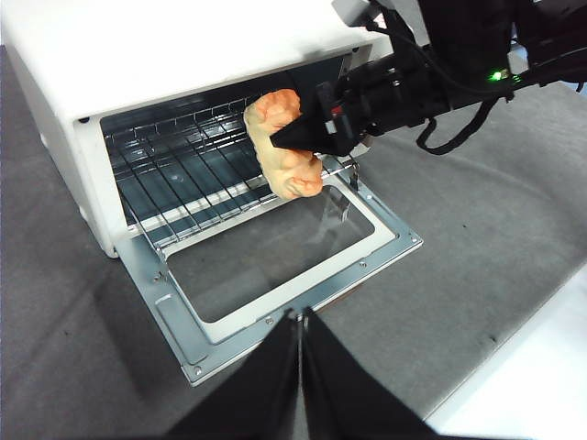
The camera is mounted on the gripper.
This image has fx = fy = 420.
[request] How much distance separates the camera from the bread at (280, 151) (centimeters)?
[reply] 39.0 centimeters.
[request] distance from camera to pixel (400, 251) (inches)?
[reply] 18.3 inches.
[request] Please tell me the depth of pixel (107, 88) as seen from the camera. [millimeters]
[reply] 300 millimeters.
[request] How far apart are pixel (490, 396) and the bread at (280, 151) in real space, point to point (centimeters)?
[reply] 31.9 centimeters.
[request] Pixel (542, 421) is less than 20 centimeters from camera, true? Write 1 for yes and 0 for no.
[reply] 0
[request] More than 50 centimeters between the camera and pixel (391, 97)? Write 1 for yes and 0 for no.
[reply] 0
